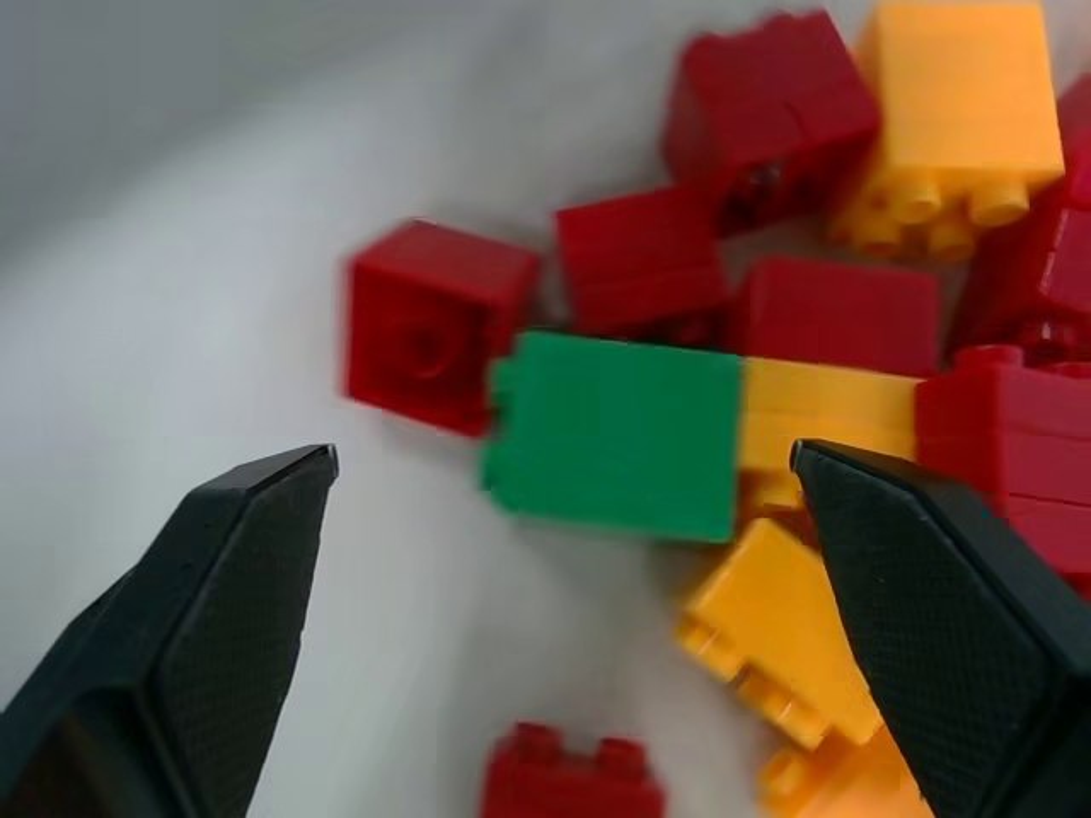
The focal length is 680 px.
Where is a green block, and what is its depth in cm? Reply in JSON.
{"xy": [616, 435], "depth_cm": 11.2}
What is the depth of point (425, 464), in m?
0.140
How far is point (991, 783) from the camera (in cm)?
6.3
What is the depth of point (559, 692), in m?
0.131
